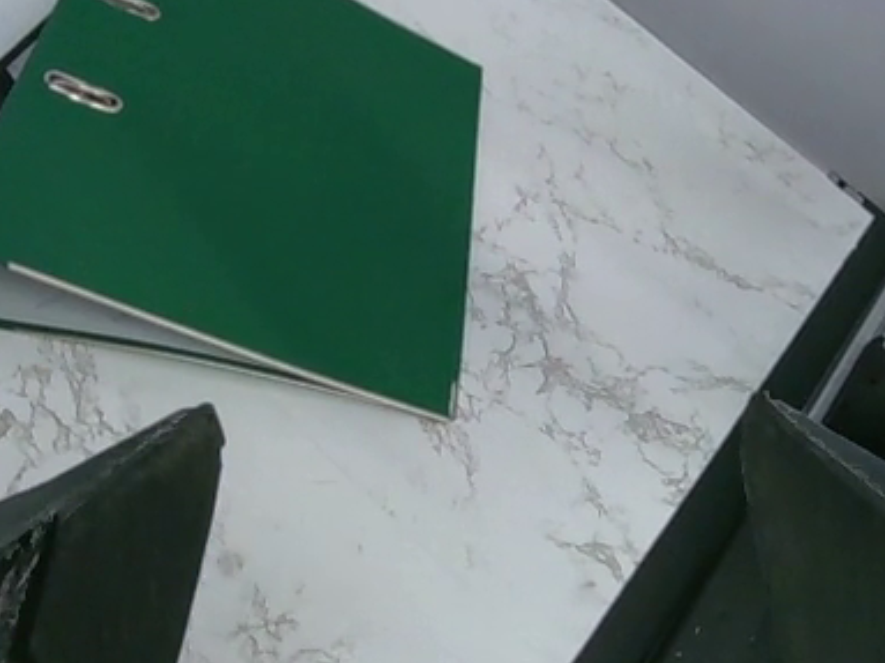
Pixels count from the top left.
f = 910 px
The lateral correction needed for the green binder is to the left.
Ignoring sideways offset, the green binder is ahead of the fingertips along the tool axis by 0.319 m.
